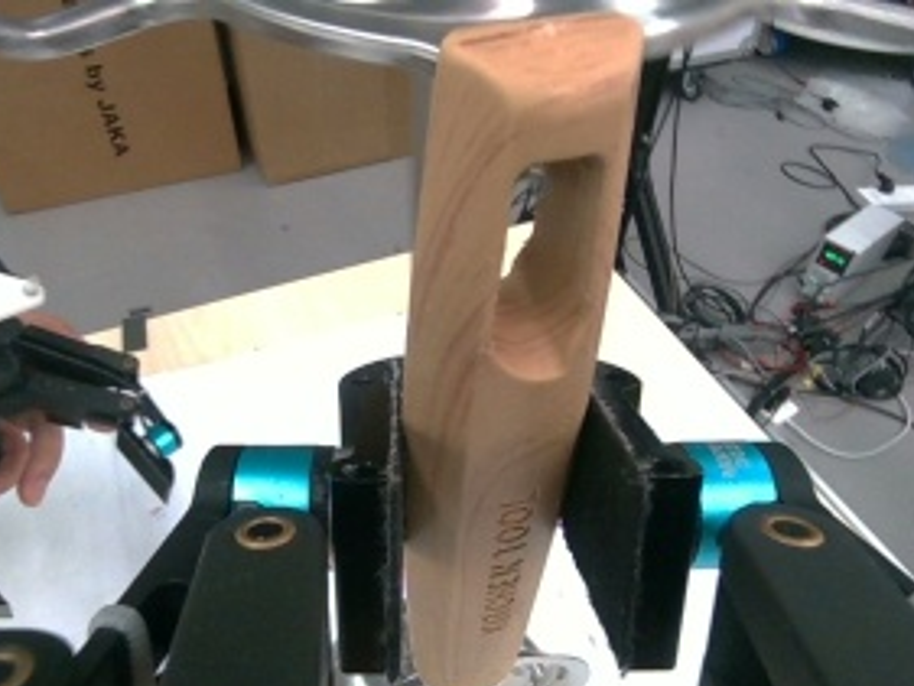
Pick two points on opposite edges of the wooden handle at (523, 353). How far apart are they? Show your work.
True size: about 2.2 cm
Opposite edges: (409, 337), (592, 363)
Size in pixels = sqrt((592 - 409)^2 + (363 - 337)^2) = 185 px
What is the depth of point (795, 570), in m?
0.064
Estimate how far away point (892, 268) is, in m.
1.640
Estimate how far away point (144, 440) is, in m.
0.337
